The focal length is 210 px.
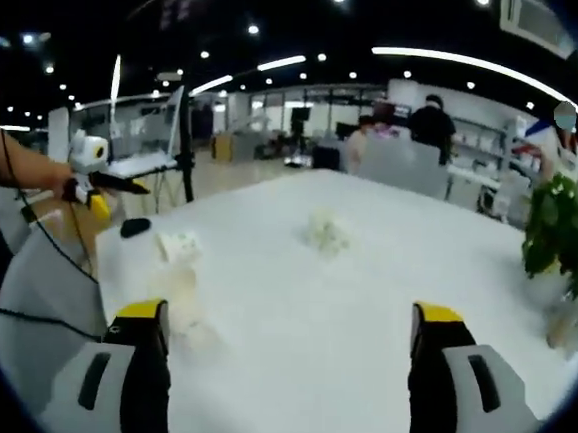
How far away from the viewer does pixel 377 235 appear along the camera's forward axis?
535 millimetres

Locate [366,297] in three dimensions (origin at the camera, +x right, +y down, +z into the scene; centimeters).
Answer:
(13.3, 14.0, 32.9)

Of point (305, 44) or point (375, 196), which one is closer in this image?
point (375, 196)

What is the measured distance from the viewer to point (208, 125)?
5369mm

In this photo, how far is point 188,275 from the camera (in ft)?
0.741

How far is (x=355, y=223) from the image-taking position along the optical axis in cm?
60.0

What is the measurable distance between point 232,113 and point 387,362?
6258 mm

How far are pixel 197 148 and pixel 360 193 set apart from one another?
5.902 m

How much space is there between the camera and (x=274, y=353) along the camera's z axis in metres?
0.232

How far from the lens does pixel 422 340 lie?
68mm

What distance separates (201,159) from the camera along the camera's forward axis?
554.4 centimetres

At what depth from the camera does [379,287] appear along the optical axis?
1.152ft

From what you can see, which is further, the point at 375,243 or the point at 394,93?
the point at 394,93

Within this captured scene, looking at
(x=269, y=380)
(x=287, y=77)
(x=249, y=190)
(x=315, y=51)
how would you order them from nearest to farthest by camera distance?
(x=269, y=380)
(x=249, y=190)
(x=315, y=51)
(x=287, y=77)

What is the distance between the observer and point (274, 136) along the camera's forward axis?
18.553ft

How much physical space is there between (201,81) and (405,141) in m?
5.981

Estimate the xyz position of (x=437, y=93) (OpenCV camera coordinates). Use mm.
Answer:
(3409, -2780, 3344)

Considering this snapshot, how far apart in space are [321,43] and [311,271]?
441.7cm

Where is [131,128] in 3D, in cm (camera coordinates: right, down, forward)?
(-440.4, -243.4, 434.1)

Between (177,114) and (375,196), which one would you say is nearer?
(177,114)

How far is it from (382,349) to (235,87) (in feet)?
20.961

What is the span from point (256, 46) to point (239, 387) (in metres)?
4.777

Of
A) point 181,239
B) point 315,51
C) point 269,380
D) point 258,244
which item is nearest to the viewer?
point 269,380
